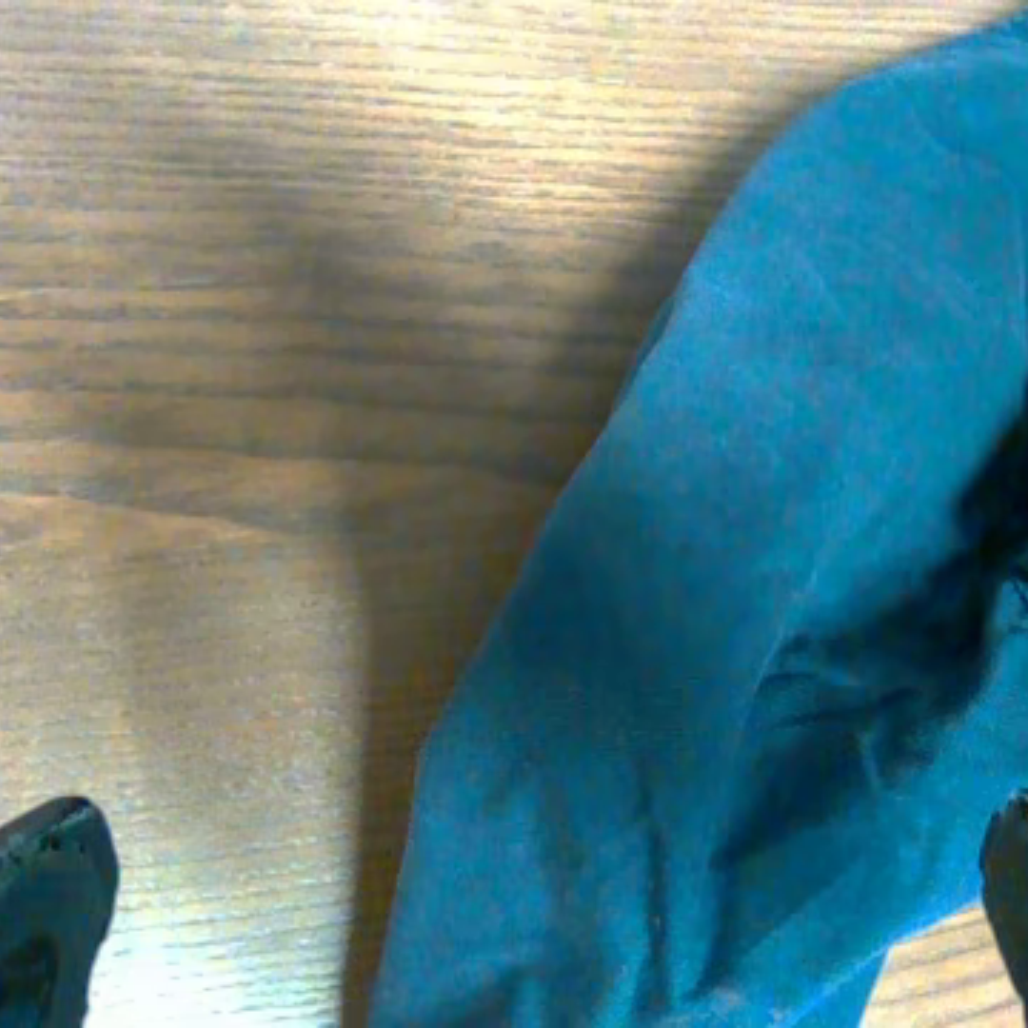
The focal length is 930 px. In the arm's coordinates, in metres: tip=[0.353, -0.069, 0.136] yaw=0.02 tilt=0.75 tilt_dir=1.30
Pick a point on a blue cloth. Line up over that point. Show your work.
Blue cloth: at (998, 532)
Where the gripper would land: (437, 807)
Offset right in the image ≈ 0.153 m
Offset up in the image ≈ 0.069 m
Image right, in the arm's axes = (cos(yaw), sin(yaw)) = (cos(0.02), sin(0.02)) = (1.000, 0.020)
Image up, in the arm's axes = (-sin(yaw), cos(yaw)) = (-0.020, 1.000)
Move = offset right × image right + offset up × image up = 0.153 × (1.000, 0.020) + 0.069 × (-0.020, 1.000) = (0.152, 0.072) m
Target = tip + move = (0.353, -0.069) + (0.152, 0.072) = (0.505, 0.003) m
Distance to move = √(0.152² + 0.072²) = 0.168 m
Lined up before the move (within 0.02 m)? 0.168 ≥ 0.02, so no
